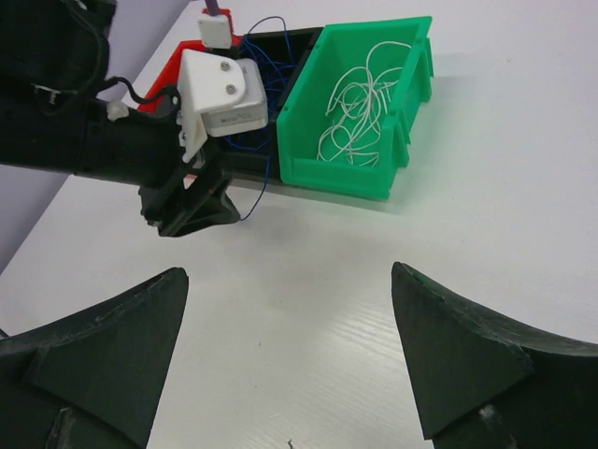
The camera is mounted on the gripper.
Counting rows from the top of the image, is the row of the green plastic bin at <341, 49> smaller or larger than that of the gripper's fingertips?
smaller
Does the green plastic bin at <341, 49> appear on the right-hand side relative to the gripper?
yes
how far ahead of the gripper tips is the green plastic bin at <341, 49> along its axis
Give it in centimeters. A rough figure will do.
34 centimeters
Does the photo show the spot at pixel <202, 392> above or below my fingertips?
below
